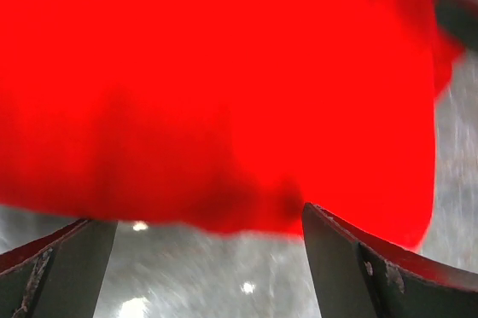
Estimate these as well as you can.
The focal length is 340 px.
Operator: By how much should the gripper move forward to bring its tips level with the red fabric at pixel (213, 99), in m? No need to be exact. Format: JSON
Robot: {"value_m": 0.04}
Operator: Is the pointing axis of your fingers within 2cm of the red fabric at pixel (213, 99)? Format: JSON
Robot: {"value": false}
